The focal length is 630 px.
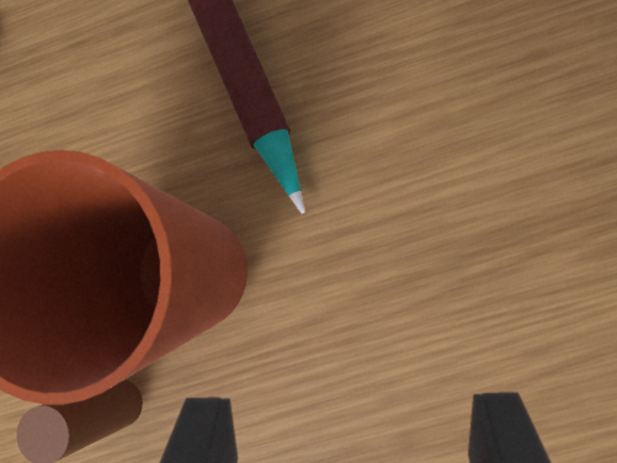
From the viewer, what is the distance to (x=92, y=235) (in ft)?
0.764

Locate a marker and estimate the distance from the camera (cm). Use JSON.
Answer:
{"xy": [235, 59], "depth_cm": 24.9}

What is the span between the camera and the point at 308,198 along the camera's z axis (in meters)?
0.257

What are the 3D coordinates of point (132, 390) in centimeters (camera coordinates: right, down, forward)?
(-7.2, 6.5, 26.4)

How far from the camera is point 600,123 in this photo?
9.17 inches

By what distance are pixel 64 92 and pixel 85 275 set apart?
9.6 centimetres

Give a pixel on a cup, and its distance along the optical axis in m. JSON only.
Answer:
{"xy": [81, 276], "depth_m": 0.233}

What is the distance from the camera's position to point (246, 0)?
26.7 cm

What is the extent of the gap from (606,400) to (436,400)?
0.061 metres

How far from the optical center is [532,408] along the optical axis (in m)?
0.233

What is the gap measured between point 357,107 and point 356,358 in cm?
10.0

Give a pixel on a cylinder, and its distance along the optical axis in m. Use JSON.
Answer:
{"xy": [76, 422], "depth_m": 0.223}

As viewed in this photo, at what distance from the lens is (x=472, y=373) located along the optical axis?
0.783 feet

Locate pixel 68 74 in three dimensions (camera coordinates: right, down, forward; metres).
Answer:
(-0.107, -0.070, 0.284)

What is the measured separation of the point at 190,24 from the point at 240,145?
0.059 m

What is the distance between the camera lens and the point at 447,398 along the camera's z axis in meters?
0.240

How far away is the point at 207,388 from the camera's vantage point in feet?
0.860
